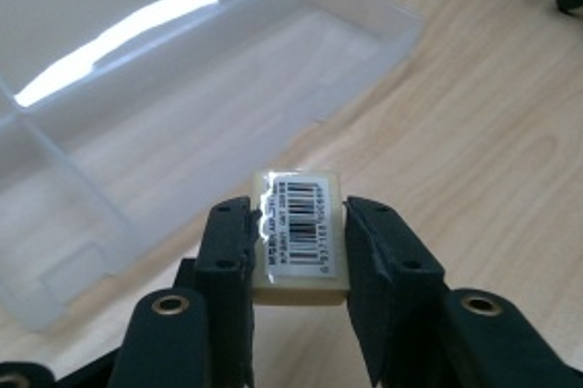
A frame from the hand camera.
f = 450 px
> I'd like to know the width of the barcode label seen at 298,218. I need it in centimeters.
1.6 centimeters
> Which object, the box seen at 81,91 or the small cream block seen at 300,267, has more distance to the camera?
The box
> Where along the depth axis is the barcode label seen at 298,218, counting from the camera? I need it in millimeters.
107 millimeters
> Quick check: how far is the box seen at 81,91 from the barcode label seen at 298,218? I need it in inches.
5.0 inches
